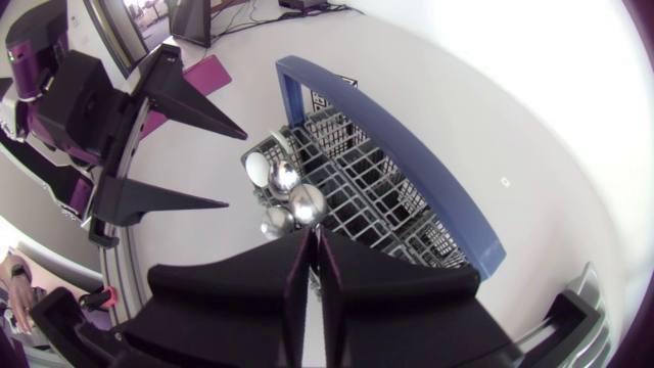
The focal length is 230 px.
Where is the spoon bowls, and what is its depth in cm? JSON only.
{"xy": [294, 200], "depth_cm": 17.6}
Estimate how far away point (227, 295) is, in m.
0.039
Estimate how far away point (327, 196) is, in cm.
19.8
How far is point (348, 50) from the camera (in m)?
0.557
